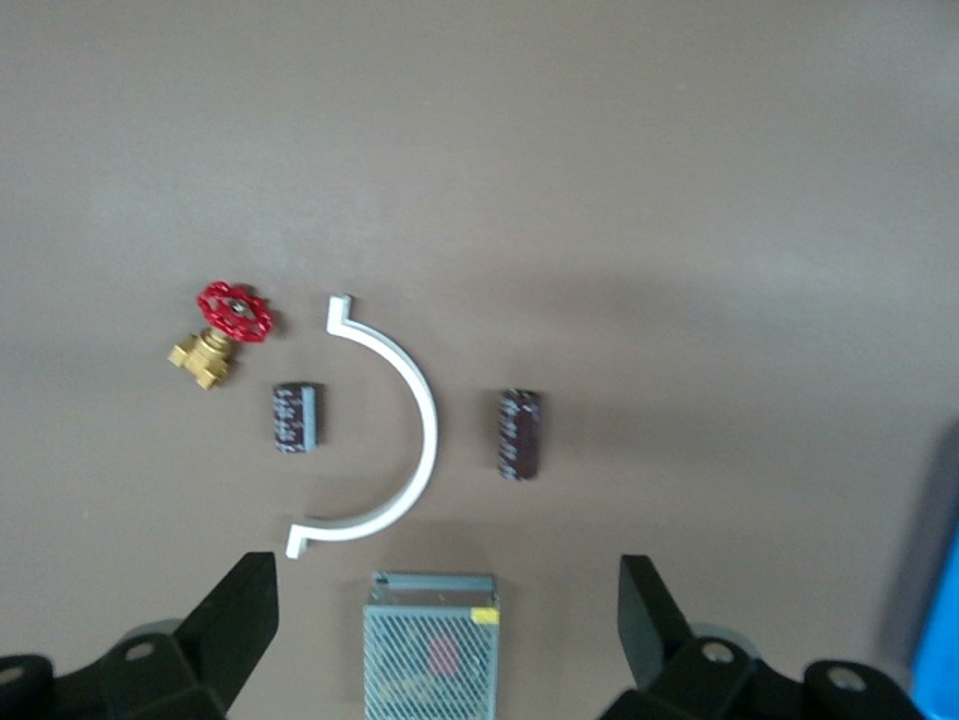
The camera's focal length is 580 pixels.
If the arm must grab whichever item is horizontally nearer the right edge of the image, which does it take, the dark electrolytic capacitor @ <517, 404> or the dark cylindrical capacitor @ <294, 398>? -> the dark electrolytic capacitor
Would the dark cylindrical capacitor @ <294, 398> have to shift right in the image to move horizontally toward the dark electrolytic capacitor @ <517, 404>? -> yes
Sorting detections by x descending, would the red-handled brass valve come before or after an object sitting exactly at the image centre? -> after
In pixel coordinates where y counts downward from the top row, which of the white curved bracket or the dark electrolytic capacitor @ <517, 404> has the larger y value? -> the white curved bracket
